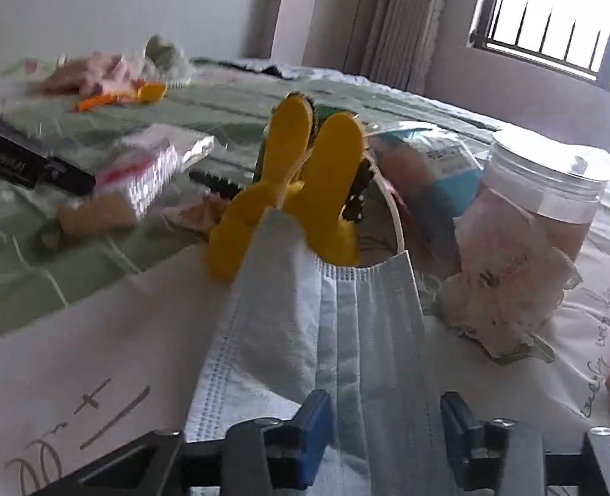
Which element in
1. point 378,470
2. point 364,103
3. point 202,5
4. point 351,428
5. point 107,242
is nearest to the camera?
point 378,470

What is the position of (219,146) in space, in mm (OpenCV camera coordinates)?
(-94, -109, 478)

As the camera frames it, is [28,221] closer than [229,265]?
No

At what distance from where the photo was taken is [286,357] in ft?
0.56

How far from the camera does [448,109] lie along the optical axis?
3.773ft

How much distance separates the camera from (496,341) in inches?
8.12

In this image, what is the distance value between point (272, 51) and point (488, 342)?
6.208 ft

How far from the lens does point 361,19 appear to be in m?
2.26

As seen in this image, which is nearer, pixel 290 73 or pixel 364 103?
pixel 364 103

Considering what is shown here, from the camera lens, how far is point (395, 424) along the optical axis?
0.15 meters

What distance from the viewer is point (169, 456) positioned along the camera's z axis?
7.7 centimetres

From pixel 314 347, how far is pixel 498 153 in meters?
0.15

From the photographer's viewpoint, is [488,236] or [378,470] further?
[488,236]

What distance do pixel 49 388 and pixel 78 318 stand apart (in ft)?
0.15

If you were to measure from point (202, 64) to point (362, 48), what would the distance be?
4.287 ft

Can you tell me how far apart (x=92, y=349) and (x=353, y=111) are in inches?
28.94

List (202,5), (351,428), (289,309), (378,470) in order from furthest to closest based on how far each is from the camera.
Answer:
(202,5), (289,309), (351,428), (378,470)

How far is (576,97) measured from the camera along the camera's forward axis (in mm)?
1820

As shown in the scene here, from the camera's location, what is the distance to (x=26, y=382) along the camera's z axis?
15.3cm

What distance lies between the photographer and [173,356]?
18.1 cm

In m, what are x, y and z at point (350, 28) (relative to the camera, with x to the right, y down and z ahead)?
(0.206, -1.207, 2.286)

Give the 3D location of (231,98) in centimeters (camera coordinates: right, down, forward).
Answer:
(-13.2, -25.6, 74.8)

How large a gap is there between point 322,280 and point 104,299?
111 millimetres
